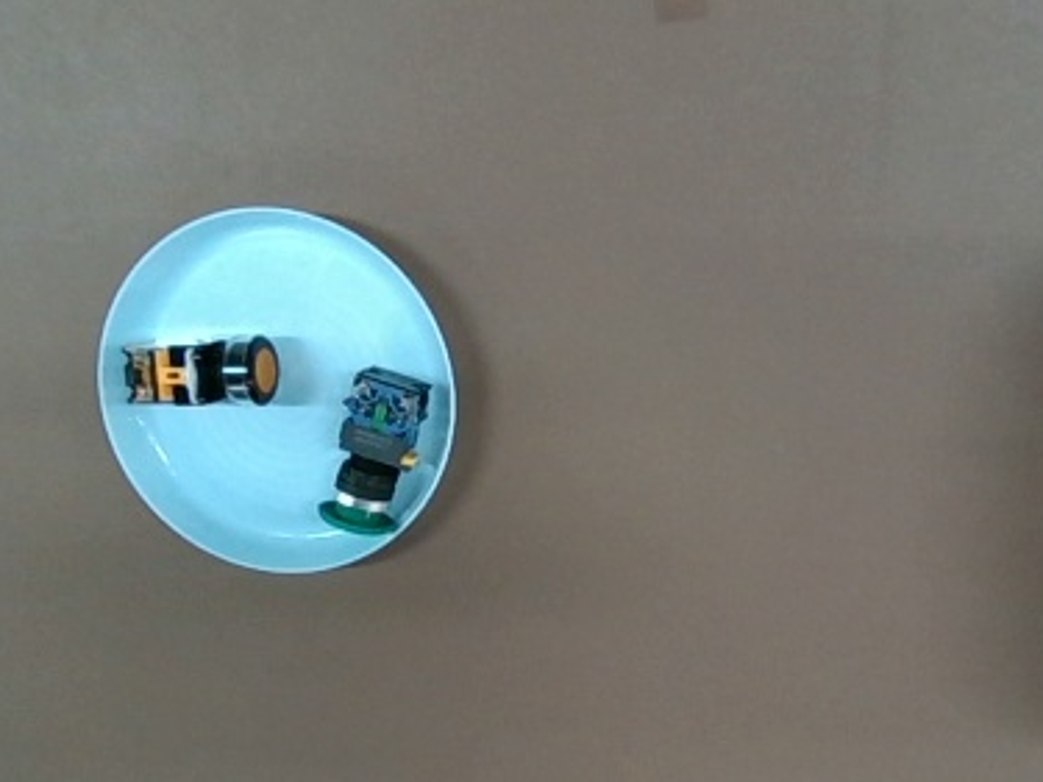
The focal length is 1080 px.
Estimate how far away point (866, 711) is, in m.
0.554
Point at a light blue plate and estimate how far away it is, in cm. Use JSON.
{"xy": [237, 474], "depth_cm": 56.2}
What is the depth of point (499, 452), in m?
0.547
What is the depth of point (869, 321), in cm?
51.2
